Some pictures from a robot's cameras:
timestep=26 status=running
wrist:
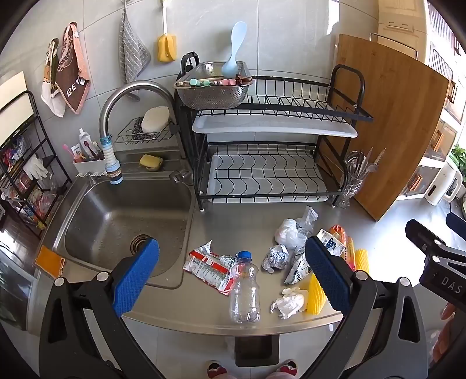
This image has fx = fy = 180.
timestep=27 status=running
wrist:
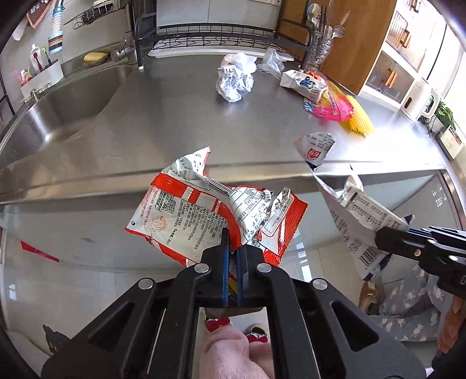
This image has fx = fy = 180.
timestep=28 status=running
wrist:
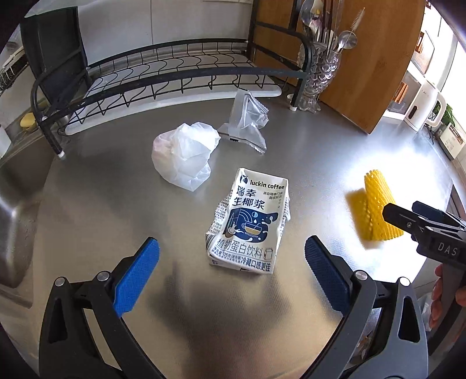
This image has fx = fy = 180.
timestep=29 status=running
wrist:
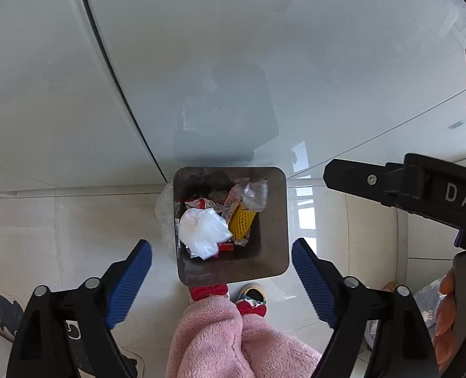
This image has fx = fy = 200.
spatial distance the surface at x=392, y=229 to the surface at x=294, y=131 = 101 centimetres
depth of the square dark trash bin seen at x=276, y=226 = 38 centimetres
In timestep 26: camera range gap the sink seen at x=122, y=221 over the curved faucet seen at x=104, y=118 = 43 centimetres
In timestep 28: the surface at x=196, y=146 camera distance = 15 centimetres
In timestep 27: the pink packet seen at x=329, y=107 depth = 27 centimetres
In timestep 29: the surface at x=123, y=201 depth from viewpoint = 58 centimetres
